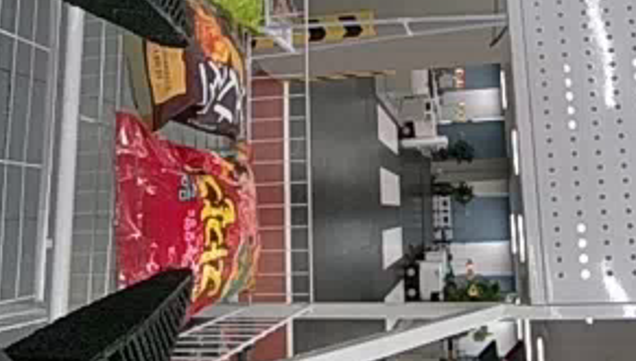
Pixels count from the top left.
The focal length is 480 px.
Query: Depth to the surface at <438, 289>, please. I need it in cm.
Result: 768.3
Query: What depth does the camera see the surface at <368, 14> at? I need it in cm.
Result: 227.3
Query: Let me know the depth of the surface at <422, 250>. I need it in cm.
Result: 791.3
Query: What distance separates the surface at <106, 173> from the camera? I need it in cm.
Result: 39.7
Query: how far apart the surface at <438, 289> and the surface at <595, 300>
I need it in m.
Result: 7.577
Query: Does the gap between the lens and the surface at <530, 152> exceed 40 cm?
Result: yes
